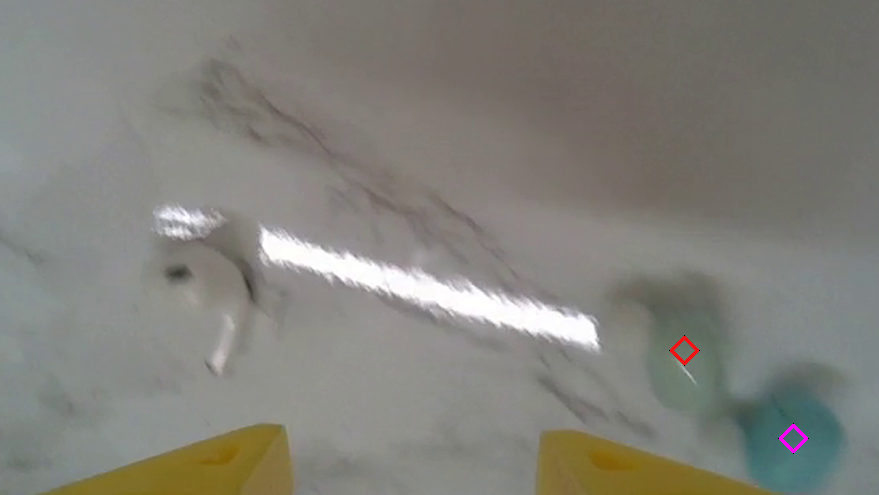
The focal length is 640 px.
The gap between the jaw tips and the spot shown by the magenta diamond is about 3.3 in.
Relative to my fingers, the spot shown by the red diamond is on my right.
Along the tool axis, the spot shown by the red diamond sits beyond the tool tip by 1.3 in.
